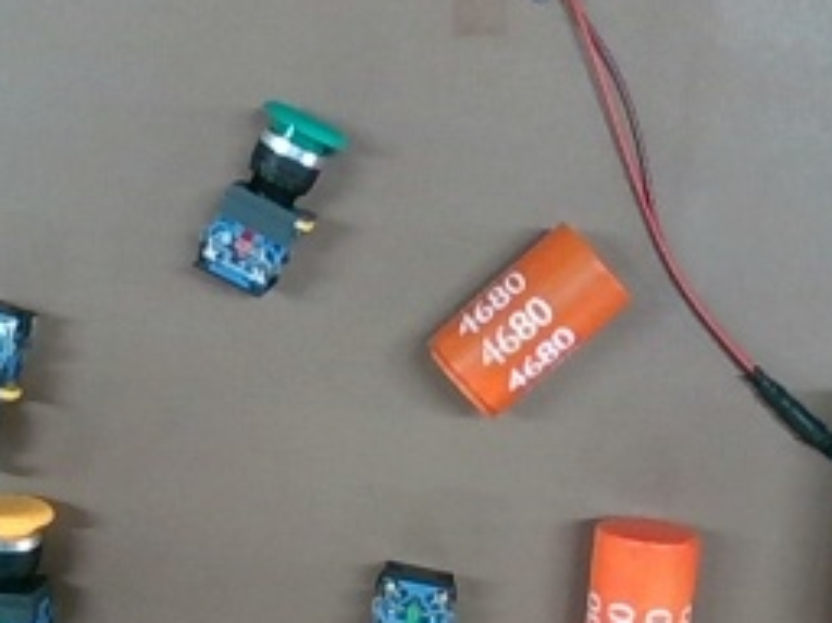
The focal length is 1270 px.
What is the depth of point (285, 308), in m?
0.571
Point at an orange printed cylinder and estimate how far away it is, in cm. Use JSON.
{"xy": [549, 304], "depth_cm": 52.5}
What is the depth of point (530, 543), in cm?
58.7
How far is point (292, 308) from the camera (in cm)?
57.1
